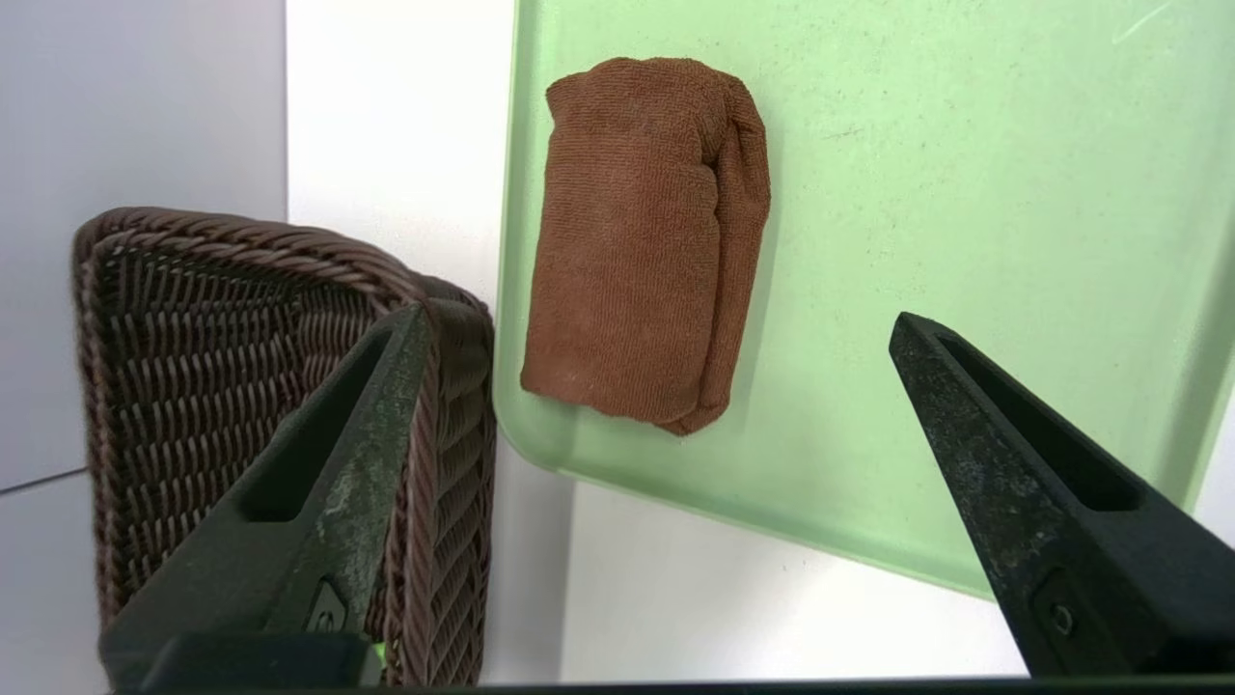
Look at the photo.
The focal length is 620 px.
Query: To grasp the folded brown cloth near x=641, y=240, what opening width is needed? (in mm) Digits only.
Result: 81
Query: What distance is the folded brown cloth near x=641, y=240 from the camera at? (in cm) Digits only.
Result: 21.4
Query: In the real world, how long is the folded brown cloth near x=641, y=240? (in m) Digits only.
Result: 0.126
